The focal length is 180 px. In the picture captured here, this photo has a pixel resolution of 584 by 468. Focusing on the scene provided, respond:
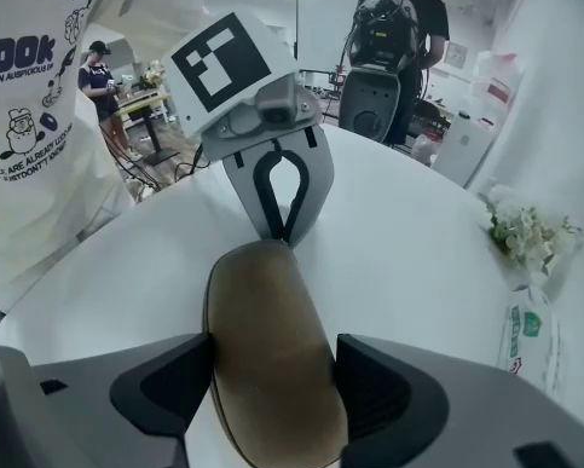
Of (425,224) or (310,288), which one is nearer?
(310,288)

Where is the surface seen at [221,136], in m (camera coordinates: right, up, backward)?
(-0.054, 0.078, -0.128)

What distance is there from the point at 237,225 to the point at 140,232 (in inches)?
5.10

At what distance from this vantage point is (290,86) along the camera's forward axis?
0.319 feet

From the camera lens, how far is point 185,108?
0.10 m

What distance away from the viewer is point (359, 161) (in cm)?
34.3

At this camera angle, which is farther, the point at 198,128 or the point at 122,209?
the point at 122,209

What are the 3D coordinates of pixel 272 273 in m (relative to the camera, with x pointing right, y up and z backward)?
(-0.011, -0.023, -0.103)

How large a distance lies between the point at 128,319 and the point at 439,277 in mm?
336

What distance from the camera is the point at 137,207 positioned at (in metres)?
0.22

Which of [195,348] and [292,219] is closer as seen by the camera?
[195,348]

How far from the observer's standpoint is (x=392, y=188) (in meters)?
0.29

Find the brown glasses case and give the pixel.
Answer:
(267, 344)

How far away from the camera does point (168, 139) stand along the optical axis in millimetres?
2382

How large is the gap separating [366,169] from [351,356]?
0.33 metres

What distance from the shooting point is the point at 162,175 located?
5.617 feet

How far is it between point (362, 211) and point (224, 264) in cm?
20.1

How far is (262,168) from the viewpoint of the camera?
0.15 meters

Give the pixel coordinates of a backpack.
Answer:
[404, 17]
